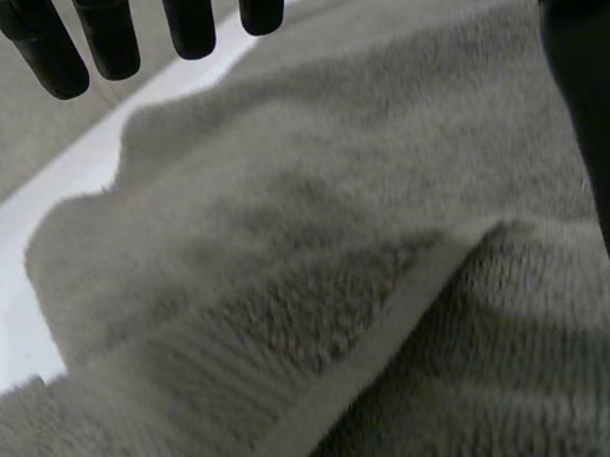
> Any idea how far the surface at (16, 269) is from the surface at (85, 43)?
1) 8.0 inches
2) 12.8 inches
2
> Which has more distance from the camera: the surface at (77, 138) or the surface at (38, 204)?
1) the surface at (77, 138)
2) the surface at (38, 204)
1
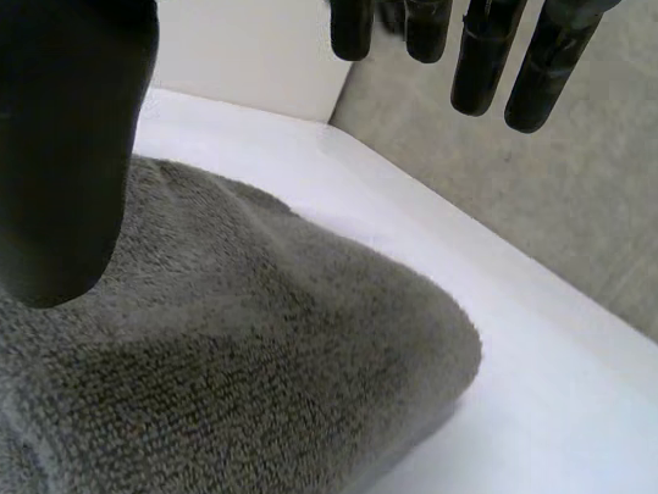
> Any idea how far the surface at (592, 243) is from the surface at (538, 355)?
1) 2.1 inches
2) 9.8 inches
3) 4.5 inches
2
> Which has more distance from the camera: the surface at (538, 355) or the surface at (552, 182)?
1) the surface at (538, 355)
2) the surface at (552, 182)
2
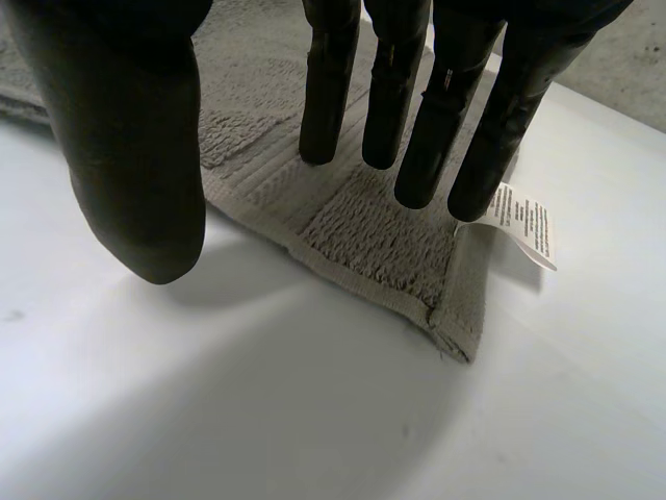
> Any idea how far the surface at (603, 80) is from the surface at (604, 147)?
1) 22.4 inches
2) 15.6 inches
3) 10.8 inches
4) 7.5 inches
4
> Which has more distance from the camera: the surface at (603, 80) or the surface at (641, 170)?
1) the surface at (641, 170)
2) the surface at (603, 80)
2
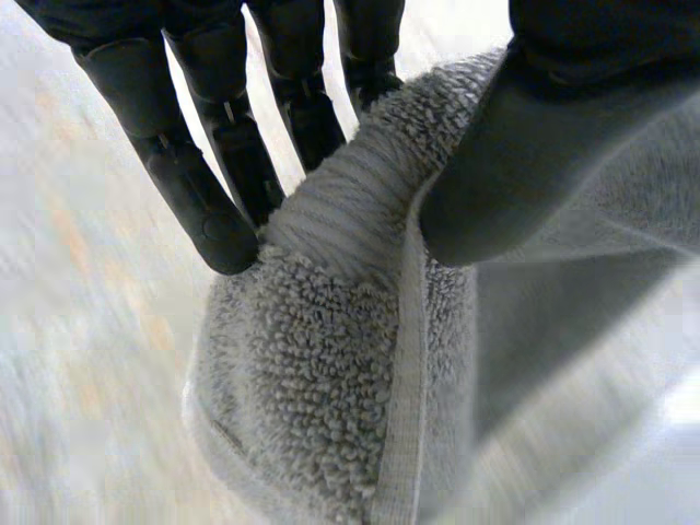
> Any idea how far the surface at (655, 363) is from the surface at (88, 179)?
1) 21.4 inches
2) 33.5 inches
2
